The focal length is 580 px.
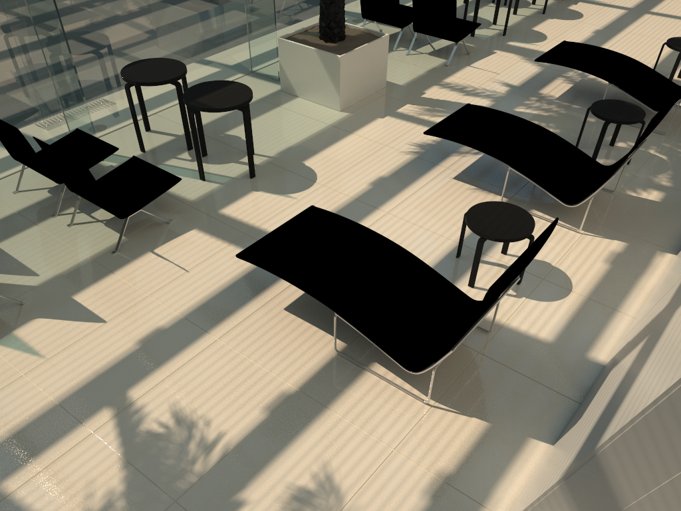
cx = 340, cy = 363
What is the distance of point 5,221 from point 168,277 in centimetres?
190

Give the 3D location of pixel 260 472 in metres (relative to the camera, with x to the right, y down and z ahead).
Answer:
(-0.50, 0.68, 3.65)

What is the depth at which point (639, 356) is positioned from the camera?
3.20 metres

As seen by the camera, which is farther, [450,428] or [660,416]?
[450,428]

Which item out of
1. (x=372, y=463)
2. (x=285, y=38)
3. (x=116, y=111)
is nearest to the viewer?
(x=372, y=463)

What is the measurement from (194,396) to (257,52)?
228 inches

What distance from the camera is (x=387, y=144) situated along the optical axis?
6.66 m

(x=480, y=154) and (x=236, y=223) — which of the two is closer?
(x=236, y=223)

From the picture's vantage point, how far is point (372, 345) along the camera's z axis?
4.43 m

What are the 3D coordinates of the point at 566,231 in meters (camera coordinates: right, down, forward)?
(2.14, -1.25, 5.50)

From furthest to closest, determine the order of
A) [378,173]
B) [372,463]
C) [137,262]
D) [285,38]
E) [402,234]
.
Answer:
[285,38] → [378,173] → [402,234] → [137,262] → [372,463]

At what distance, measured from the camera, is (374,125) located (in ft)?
22.9

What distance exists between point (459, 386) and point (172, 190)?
3.67 m

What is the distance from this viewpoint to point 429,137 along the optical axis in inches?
267

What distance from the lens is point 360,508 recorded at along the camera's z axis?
348 centimetres

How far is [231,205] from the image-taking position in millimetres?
5741

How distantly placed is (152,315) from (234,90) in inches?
103

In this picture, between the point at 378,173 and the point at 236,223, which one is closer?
the point at 236,223

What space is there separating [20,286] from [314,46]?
14.9ft

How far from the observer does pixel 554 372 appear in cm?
425

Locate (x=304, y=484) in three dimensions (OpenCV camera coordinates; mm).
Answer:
(-224, 750, 3590)

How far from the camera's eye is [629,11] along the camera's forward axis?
10.1 m

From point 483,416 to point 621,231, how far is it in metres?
2.79
